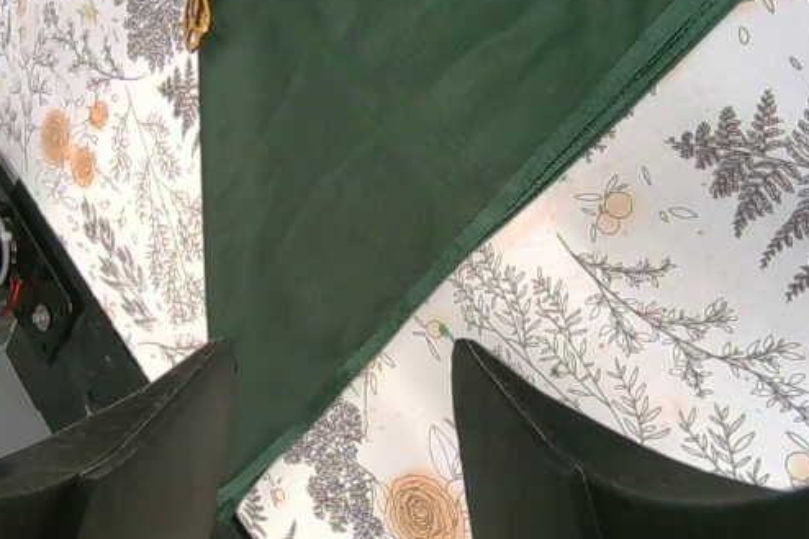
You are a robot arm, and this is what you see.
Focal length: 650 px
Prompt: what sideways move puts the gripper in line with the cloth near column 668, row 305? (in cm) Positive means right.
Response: 11.7

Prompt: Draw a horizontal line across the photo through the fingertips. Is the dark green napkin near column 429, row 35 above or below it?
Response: above

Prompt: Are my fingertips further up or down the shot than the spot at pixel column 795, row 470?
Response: up

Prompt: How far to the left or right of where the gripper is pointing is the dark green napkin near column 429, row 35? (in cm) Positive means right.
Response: 3.6

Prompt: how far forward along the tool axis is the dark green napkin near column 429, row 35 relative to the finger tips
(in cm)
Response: 17.5

